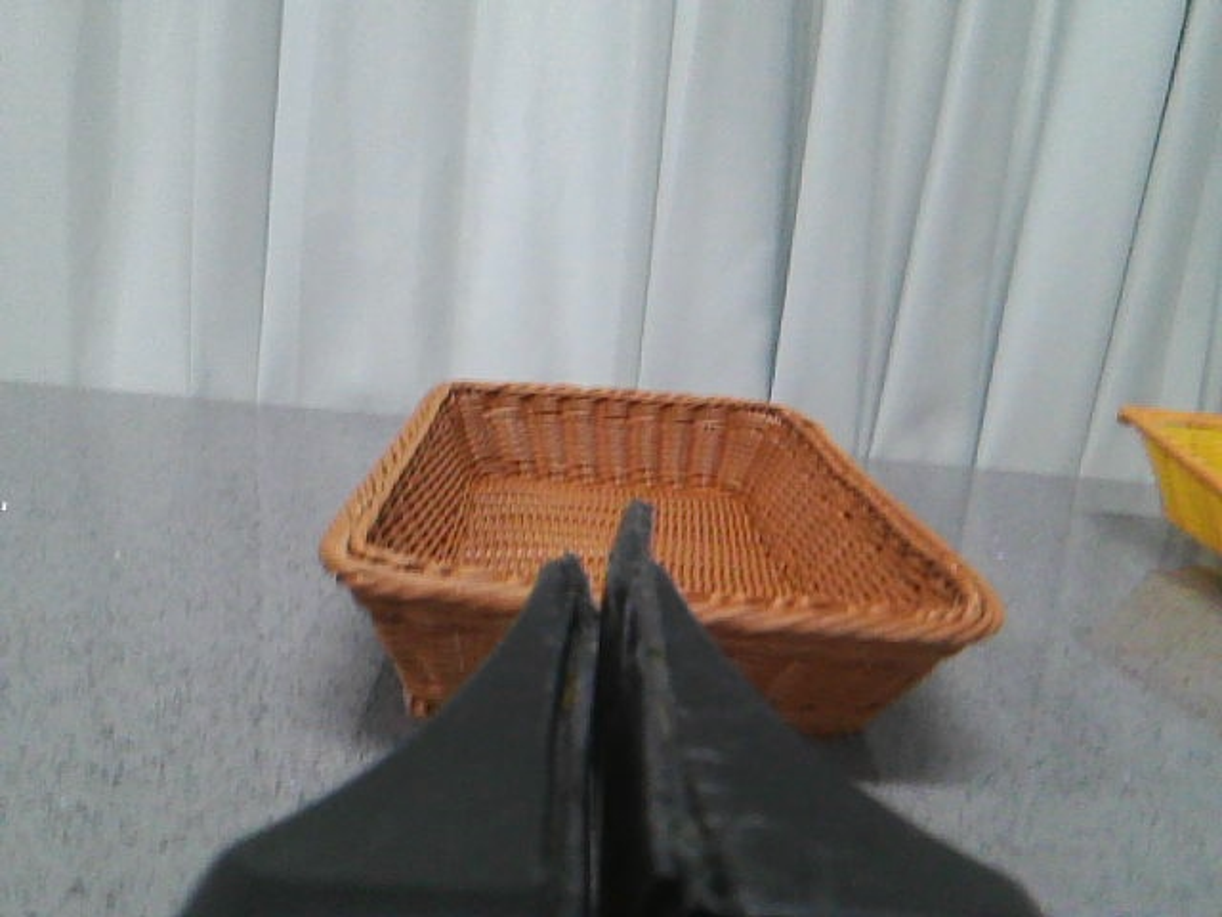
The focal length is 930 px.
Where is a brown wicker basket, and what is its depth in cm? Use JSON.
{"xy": [816, 530], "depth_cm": 48.5}
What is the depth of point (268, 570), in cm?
46.4
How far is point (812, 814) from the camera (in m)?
0.07
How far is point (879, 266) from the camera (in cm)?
78.7
